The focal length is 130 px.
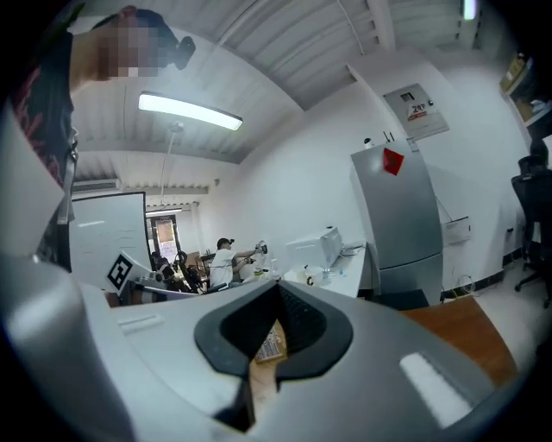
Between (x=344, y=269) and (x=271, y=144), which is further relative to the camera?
(x=271, y=144)

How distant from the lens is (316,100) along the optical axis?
1487mm

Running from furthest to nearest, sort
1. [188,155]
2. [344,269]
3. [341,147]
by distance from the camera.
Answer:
[188,155], [341,147], [344,269]

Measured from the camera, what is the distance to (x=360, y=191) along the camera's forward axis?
0.901m

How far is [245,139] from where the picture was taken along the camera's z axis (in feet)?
7.436

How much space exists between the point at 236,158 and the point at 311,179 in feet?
6.275

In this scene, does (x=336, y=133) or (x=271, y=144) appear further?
(x=271, y=144)

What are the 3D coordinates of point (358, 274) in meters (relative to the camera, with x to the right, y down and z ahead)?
(0.498, 0.339, 0.687)

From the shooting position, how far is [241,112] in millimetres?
1663

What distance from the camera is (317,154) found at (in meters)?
1.596

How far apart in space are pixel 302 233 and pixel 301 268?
95.1 cm

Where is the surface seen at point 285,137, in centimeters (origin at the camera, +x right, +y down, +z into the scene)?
(13.0, -131.1, 190.8)

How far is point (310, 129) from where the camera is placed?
1.622 m

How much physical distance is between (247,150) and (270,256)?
2248mm

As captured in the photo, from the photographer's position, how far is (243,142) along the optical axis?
2354 millimetres

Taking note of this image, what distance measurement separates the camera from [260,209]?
2377mm

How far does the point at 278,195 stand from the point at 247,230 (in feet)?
3.502
